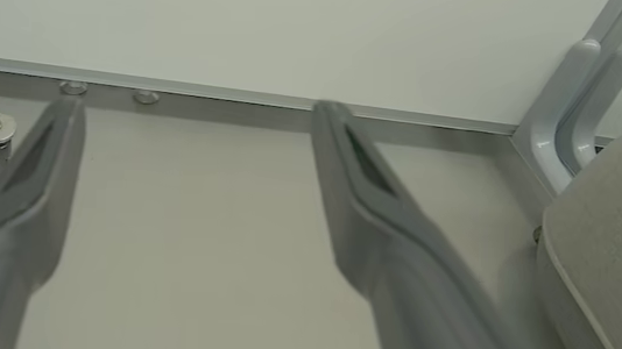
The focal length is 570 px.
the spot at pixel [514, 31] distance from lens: 794 millimetres
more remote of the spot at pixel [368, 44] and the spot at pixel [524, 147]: the spot at pixel [524, 147]
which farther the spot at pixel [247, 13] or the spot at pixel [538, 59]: the spot at pixel [538, 59]
